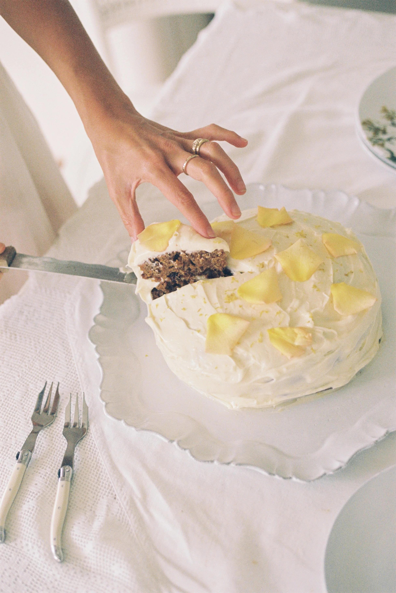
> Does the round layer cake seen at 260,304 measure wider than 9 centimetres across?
yep
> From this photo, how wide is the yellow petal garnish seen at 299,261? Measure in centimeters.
3.7
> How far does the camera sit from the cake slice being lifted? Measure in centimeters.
60.9
